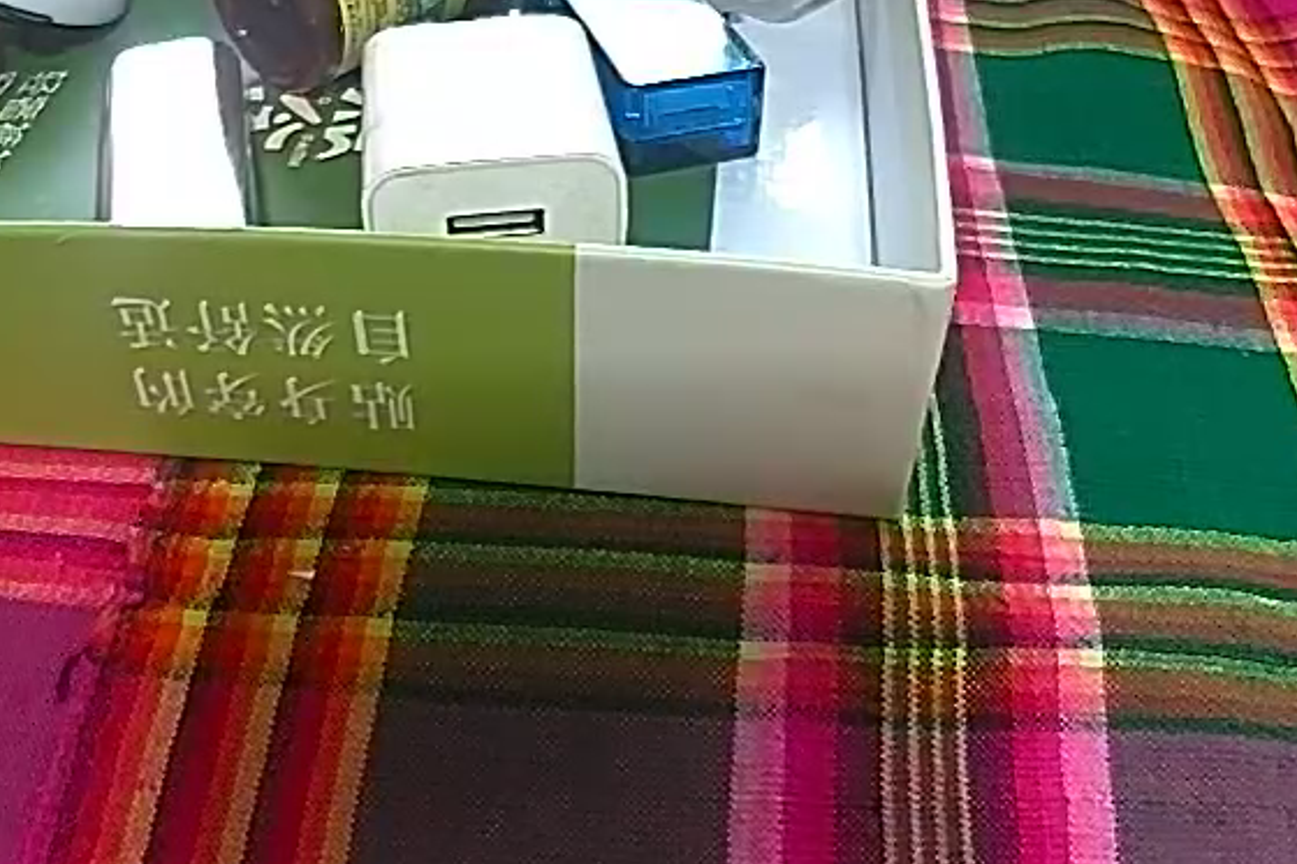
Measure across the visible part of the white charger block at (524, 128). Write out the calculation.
Actual span ≈ 3.2 cm
Edges: (362, 128), (612, 128)
Apparent span = 612 - 362 = 250 px
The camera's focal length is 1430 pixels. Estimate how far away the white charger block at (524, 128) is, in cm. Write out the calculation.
Depth = focal length · actual span / apparent span = 1430 · 3.2 / 250 = 18.3 cm
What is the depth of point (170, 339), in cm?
14.9
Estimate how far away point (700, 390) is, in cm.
14.7
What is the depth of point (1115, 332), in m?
0.181
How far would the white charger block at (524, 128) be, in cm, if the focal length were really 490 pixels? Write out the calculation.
Depth = focal length · actual span / apparent span = 490 · 3.2 / 250 = 6.3 cm
